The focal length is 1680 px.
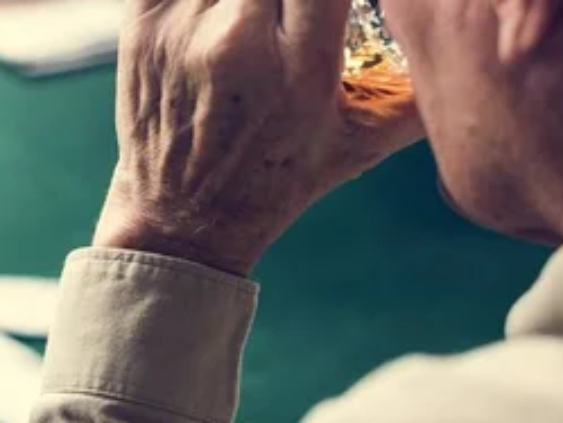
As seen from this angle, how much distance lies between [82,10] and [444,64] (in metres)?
1.60

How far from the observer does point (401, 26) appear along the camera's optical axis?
0.88 meters

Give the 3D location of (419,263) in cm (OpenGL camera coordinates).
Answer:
(14, -5, -166)

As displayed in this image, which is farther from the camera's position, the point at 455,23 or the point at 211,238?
the point at 211,238

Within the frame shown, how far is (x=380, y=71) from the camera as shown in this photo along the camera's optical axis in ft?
3.56

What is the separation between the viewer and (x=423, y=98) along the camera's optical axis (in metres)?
0.89

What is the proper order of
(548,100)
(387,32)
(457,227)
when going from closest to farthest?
(548,100)
(387,32)
(457,227)

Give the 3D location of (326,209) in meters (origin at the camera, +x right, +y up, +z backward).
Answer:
(0.05, 0.00, -1.80)

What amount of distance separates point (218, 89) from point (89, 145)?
0.96 metres

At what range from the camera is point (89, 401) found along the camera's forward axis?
94 cm

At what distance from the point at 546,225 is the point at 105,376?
0.26 metres

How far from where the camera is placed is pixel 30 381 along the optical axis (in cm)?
143

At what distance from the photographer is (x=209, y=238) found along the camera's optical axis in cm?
102

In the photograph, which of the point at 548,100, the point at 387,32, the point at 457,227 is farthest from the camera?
the point at 457,227

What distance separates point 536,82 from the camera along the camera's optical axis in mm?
813

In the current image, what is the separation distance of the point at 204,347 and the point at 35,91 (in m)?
1.21

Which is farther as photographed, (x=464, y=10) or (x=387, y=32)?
(x=387, y=32)

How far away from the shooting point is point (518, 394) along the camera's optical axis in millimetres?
677

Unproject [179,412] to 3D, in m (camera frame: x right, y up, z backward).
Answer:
(-0.06, -0.12, -0.96)

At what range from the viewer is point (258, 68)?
1008mm

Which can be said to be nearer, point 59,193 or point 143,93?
point 143,93

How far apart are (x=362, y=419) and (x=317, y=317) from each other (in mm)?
871

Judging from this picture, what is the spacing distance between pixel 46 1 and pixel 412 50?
64.4 inches
